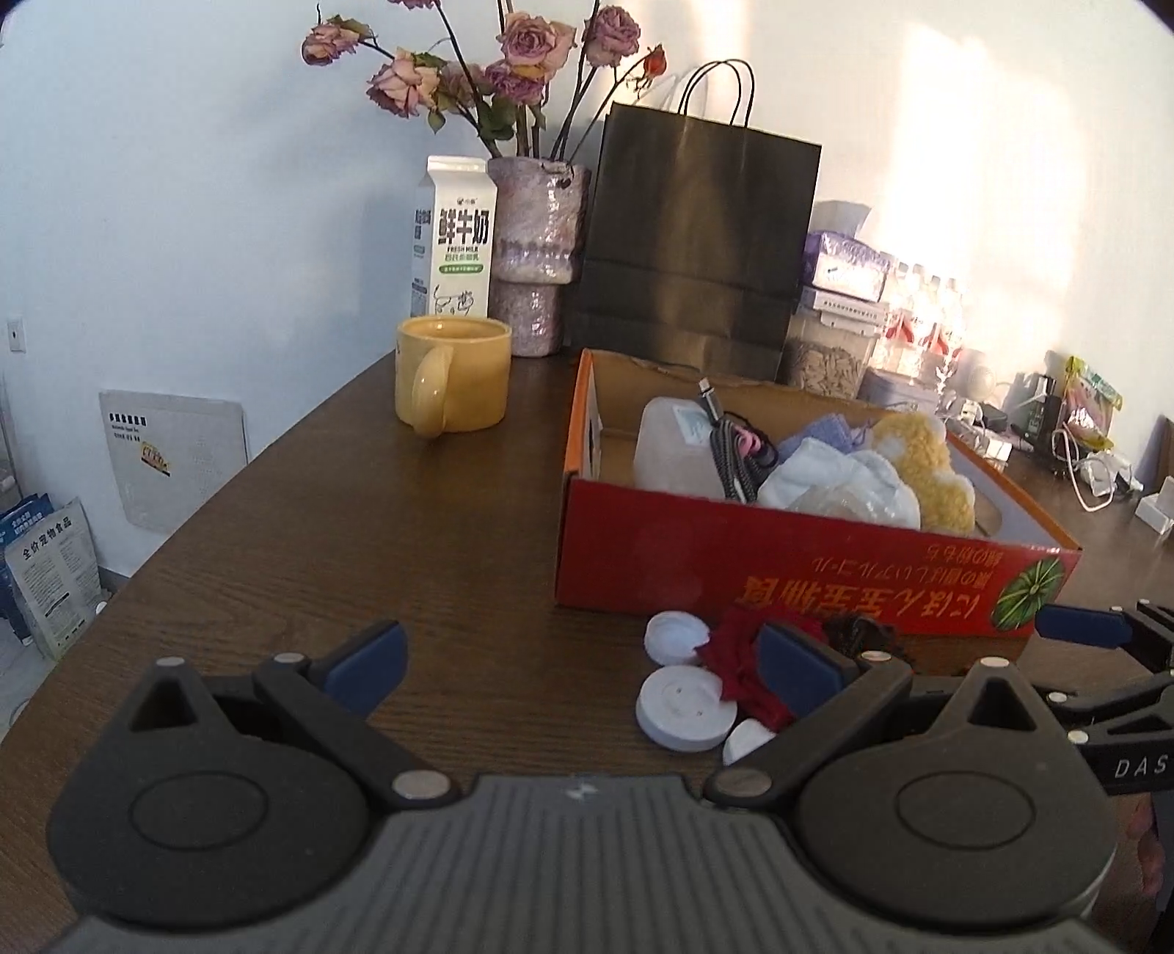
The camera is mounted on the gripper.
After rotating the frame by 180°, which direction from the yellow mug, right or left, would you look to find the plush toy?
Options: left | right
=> left
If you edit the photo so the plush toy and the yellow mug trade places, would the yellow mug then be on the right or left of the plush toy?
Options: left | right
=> right
